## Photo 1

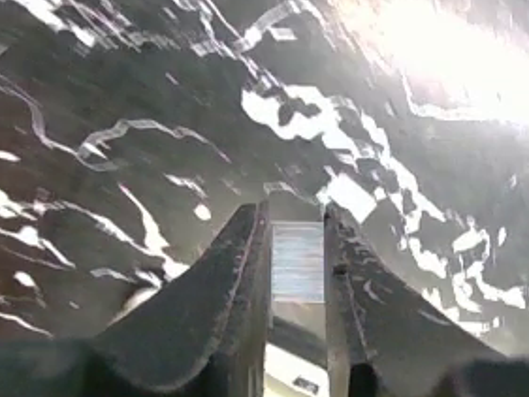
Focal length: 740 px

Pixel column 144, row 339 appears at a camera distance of 8.3 cm.
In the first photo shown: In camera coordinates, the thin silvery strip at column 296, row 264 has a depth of 15.5 cm.
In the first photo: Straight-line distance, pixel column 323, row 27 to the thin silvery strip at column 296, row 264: 19.9 cm.
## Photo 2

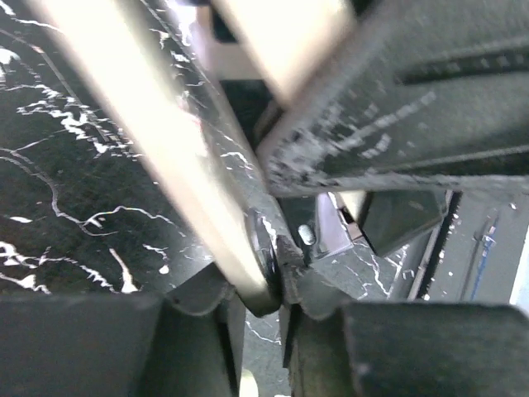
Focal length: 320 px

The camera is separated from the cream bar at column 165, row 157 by 7.4 cm.
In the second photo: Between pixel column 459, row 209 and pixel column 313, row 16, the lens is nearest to pixel column 313, row 16.
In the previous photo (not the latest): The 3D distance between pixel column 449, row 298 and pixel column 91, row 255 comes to 17.2 cm.
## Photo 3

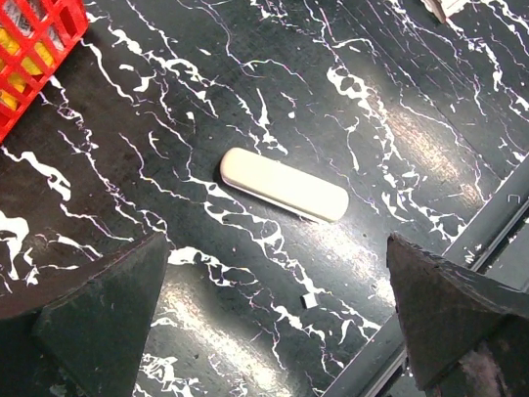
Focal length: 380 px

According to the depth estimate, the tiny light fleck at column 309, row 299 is 34.0 cm from the camera.
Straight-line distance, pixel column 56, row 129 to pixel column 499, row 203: 41.9 cm.
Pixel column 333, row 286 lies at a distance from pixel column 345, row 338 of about 4.9 cm.
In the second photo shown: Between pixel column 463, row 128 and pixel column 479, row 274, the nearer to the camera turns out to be pixel column 463, row 128.
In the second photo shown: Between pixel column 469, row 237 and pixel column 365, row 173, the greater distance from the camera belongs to pixel column 469, row 237.
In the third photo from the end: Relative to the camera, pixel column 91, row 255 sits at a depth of 35.5 cm.
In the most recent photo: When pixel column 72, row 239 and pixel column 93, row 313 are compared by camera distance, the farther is pixel column 72, row 239.
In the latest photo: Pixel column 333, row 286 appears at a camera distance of 34.4 cm.
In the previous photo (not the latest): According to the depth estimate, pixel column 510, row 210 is 39.4 cm from the camera.
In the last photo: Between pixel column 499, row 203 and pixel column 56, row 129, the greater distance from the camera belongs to pixel column 499, row 203.
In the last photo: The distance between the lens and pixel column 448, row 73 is 37.0 cm.
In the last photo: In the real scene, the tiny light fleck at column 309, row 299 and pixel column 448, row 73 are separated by 26.1 cm, point to point.
